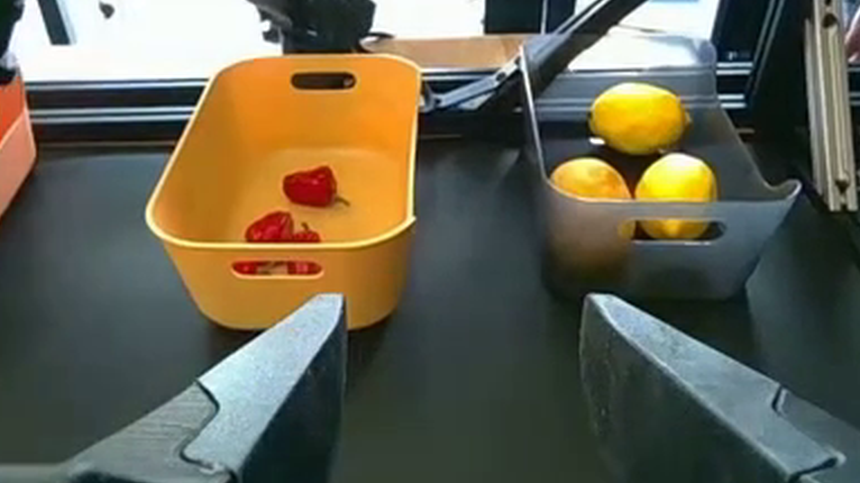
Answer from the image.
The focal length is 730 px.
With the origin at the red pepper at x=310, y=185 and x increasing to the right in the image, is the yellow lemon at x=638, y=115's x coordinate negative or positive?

Positive

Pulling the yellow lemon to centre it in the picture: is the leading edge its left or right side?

Left

